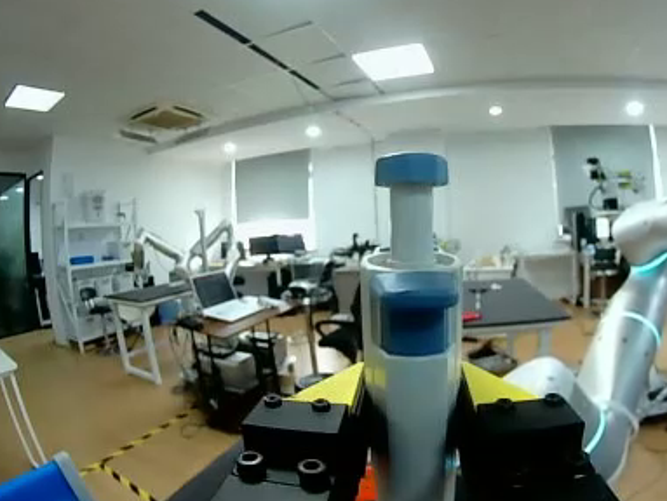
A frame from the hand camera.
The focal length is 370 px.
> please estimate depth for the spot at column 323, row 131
4892 mm
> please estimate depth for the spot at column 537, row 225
4538 mm
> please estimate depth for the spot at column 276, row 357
2993 mm
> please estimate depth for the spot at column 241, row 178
6359 mm
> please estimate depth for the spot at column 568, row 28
1938 mm
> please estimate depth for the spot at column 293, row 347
3786 mm
